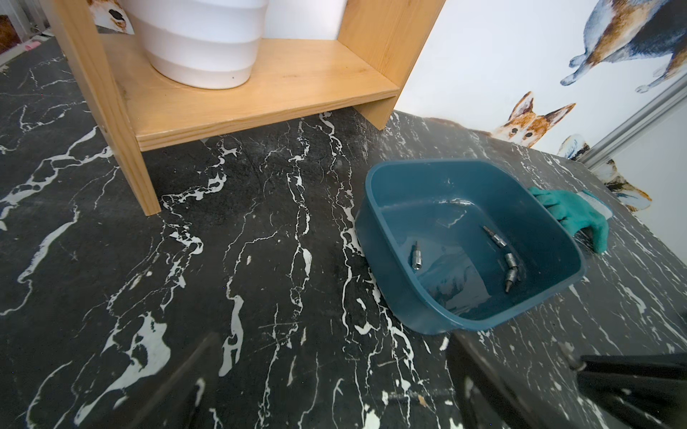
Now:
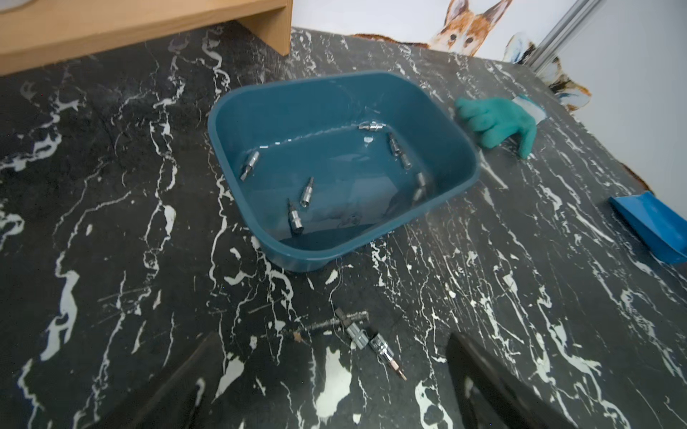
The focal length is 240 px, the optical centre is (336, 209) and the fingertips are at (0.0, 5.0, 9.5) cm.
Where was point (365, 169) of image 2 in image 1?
[461, 242]
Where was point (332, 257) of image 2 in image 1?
[482, 327]
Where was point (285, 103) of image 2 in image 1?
[406, 177]
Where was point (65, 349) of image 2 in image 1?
[236, 369]
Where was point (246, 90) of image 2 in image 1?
[385, 164]
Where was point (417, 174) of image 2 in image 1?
[506, 254]
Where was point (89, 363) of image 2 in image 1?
[255, 387]
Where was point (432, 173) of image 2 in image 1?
[521, 257]
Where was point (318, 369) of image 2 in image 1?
out of view
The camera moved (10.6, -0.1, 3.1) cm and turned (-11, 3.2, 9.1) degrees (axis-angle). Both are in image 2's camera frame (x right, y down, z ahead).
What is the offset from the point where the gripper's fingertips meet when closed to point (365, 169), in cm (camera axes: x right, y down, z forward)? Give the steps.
Match in image 1: (461, 242)
Lens distortion: small
Without the rotation = (461, 242) rotated by (11, -3.2, -9.1) degrees = (444, 177)
Shift in x = 444 - 365 = 79 px
Pixels from centre = 444 - 336 = 108 px
Depth = (focal length * move right - pixels from centre * move ahead) / shift = (240 * 10.6 - 108 * 3.1) / 79 = (2544 - 334.8) / 79 = 2209.2 / 79 = 28.0 cm
Right of the camera ~ 3.3 cm
Down from the camera ~ -4.3 cm
From the fingertips = (right, down, depth) - fingertips = (3.3, -4.3, 28.0) - (0.0, 5.0, 9.5) = (3.3, -9.3, 18.5) cm
Between the fingers? no
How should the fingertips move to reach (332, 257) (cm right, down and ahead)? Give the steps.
Match in image 1: (482, 327)
Lens distortion: small
Without the rotation = (482, 327) rotated by (11, -3.2, -9.1) degrees = (468, 251)
Shift in x = 468 - 332 = 136 px
Pixels from centre = 468 - 336 = 132 px
Depth = (focal length * move right - pixels from centre * move ahead) / shift = (240 * 10.6 - 132 * 3.1) / 136 = (2544 - 409.2) / 136 = 2134.8 / 136 = 15.7 cm
Right of the camera ~ -0.2 cm
Down from the camera ~ 2.9 cm
From the fingertips = (right, down, depth) - fingertips = (-0.2, 2.9, 15.7) - (0.0, 5.0, 9.5) = (-0.2, -2.1, 6.2) cm
Between the fingers? no
